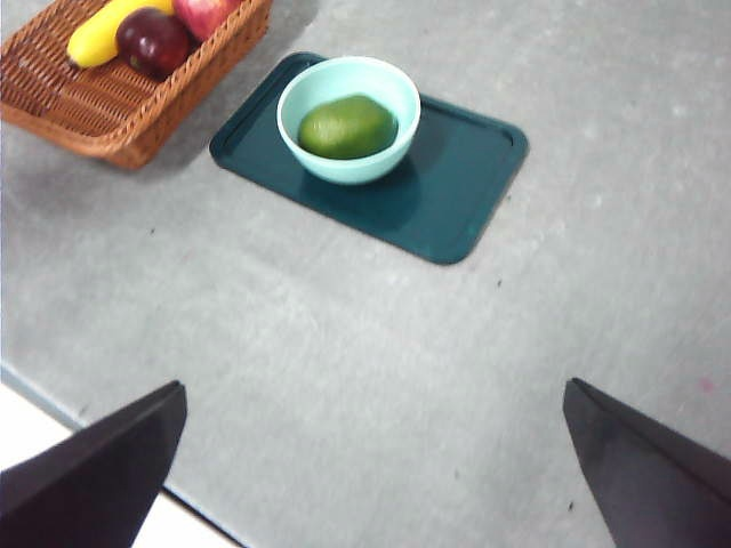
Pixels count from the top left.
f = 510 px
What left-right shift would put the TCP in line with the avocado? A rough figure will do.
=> left 0.02 meters
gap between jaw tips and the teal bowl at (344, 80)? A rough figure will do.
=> 0.40 meters
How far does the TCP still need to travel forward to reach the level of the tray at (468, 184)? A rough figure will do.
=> 0.35 meters
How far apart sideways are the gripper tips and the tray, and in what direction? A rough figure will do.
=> right 0.08 meters
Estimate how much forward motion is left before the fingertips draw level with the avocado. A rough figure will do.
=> 0.34 meters
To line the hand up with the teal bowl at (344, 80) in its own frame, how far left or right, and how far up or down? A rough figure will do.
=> left 0.03 meters, up 0.07 meters
